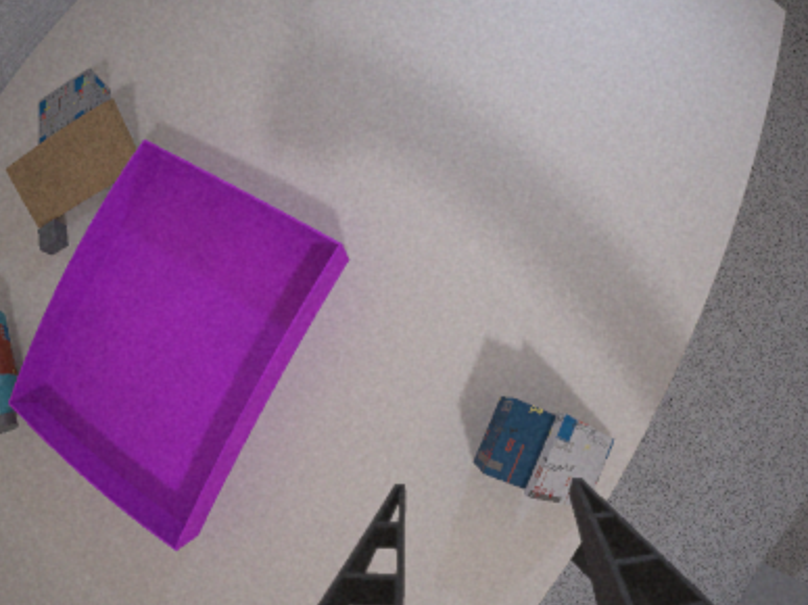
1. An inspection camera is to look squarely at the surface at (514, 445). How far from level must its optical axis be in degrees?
90°
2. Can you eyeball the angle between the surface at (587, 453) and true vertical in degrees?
51°
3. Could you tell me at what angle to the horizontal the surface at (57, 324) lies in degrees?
89°
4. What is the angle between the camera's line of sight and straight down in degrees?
10°
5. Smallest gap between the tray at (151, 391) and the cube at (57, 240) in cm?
5.6 centimetres
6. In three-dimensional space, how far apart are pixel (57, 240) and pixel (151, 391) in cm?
19.3 centimetres
